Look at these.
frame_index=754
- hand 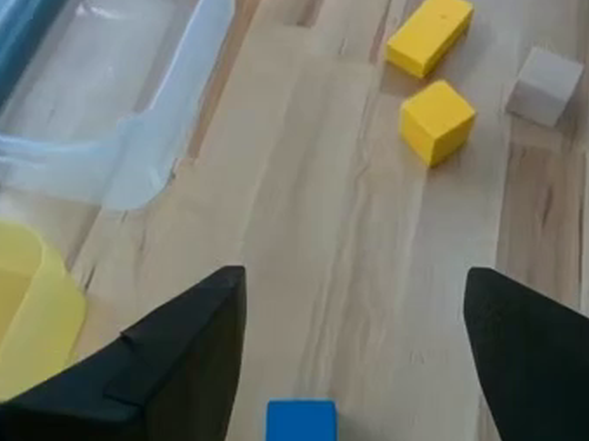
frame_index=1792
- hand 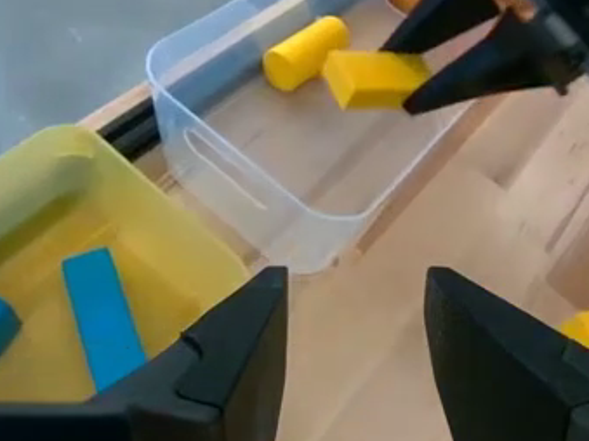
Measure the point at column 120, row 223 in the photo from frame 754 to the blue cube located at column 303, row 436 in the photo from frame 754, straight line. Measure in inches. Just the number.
6.3
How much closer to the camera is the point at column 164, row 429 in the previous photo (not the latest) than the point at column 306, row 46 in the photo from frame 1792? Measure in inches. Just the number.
12.5
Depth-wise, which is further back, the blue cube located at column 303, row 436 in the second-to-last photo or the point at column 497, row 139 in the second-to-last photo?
point at column 497, row 139 in the second-to-last photo
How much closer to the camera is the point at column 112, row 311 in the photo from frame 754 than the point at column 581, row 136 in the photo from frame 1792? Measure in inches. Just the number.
4.9
